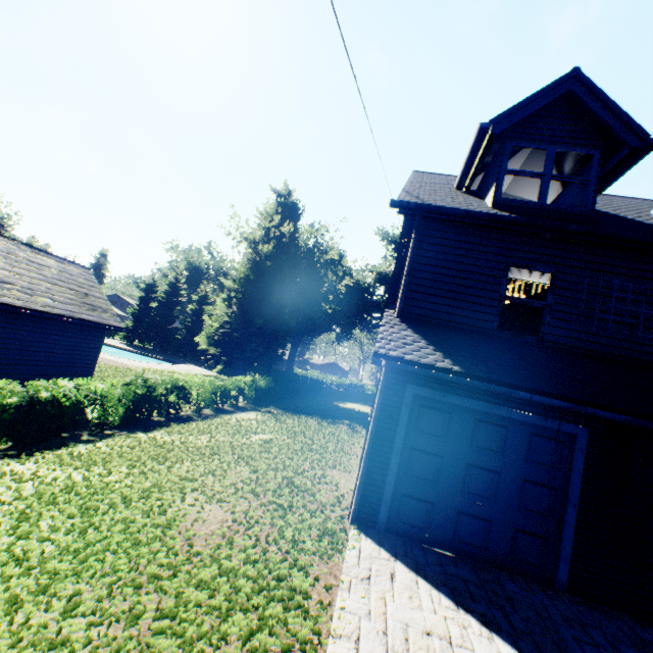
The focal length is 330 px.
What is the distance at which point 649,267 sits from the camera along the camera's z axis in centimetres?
661

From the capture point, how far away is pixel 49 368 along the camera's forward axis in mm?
12141

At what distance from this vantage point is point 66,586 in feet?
13.2

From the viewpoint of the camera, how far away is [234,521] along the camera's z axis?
6.05 meters

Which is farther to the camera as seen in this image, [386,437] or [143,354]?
[143,354]

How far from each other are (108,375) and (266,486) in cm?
1828

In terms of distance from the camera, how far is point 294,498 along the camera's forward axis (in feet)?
22.6

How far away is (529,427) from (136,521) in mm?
7488

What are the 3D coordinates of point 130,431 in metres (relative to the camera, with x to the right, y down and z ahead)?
(-6.81, 3.63, 11.32)

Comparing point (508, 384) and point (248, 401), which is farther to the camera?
point (248, 401)

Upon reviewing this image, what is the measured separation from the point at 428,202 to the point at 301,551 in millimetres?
7345

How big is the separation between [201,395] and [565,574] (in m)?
15.2

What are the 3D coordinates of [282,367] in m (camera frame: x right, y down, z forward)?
(-10.10, 9.41, 74.31)

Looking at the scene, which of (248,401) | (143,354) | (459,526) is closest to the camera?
(459,526)

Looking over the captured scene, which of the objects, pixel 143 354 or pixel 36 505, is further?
pixel 143 354

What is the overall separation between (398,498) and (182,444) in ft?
23.6

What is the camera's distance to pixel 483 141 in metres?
7.55

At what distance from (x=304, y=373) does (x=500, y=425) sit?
240ft

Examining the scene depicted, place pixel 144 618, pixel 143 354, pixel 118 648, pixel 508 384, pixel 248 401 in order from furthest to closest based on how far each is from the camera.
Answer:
pixel 143 354
pixel 248 401
pixel 508 384
pixel 144 618
pixel 118 648

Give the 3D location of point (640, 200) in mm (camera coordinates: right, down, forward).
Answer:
(10961, -4402, 11406)

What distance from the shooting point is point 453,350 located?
6207 millimetres

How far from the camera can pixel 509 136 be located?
7707 millimetres

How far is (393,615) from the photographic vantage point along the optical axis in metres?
4.29
